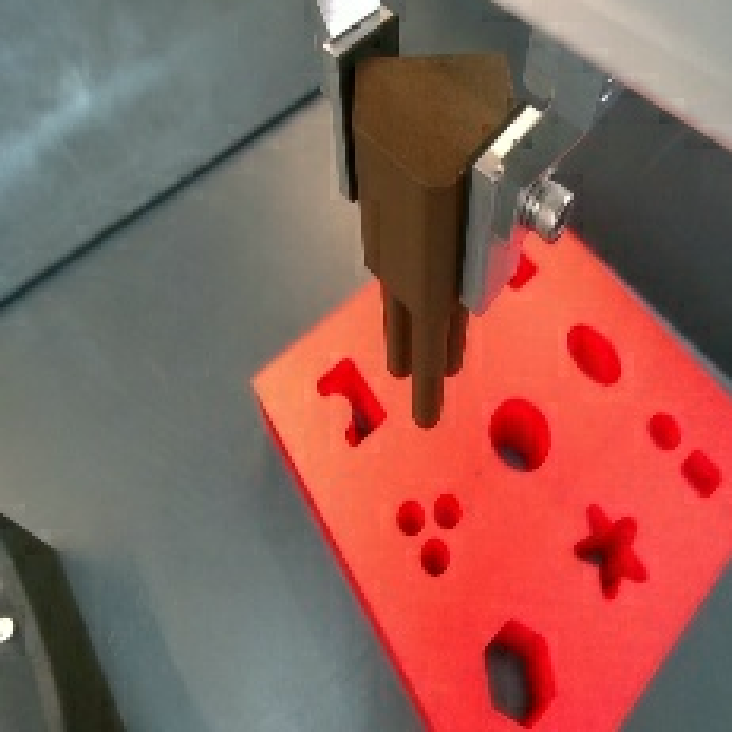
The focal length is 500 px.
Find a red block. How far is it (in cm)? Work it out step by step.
Pixel: (581, 486)
Opposite edges: (366, 607), (685, 352)
Size in the image = sqrt((685 - 366)**2 + (607 - 352)**2) = 408 px
Actual size ~ 23.0 cm
Depth = focal length * actual size / size in the image = 500 * 23.0 / 408 = 28.2 cm
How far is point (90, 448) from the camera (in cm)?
33.5
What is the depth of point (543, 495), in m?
0.274
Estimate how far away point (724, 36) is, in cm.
6.1
